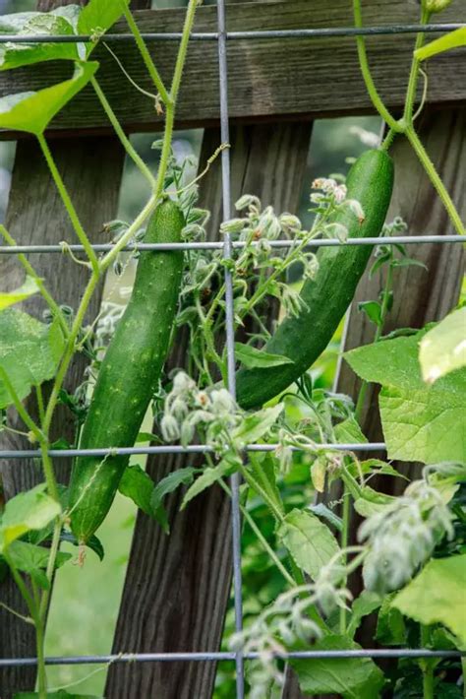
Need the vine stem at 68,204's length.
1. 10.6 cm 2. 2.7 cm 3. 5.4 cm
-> 1. 10.6 cm
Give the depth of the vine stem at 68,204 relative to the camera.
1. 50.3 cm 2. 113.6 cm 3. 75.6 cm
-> 2. 113.6 cm
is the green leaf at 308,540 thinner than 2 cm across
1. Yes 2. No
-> 2. No
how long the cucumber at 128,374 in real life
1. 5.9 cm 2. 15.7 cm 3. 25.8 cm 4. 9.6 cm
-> 3. 25.8 cm
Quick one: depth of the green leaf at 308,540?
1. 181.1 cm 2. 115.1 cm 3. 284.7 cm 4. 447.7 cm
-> 2. 115.1 cm
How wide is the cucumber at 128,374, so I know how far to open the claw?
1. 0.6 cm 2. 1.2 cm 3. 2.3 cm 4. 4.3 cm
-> 4. 4.3 cm
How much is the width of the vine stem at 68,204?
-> 0.5 cm
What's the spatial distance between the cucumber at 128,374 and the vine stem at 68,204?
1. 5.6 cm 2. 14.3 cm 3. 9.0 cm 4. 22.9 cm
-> 2. 14.3 cm
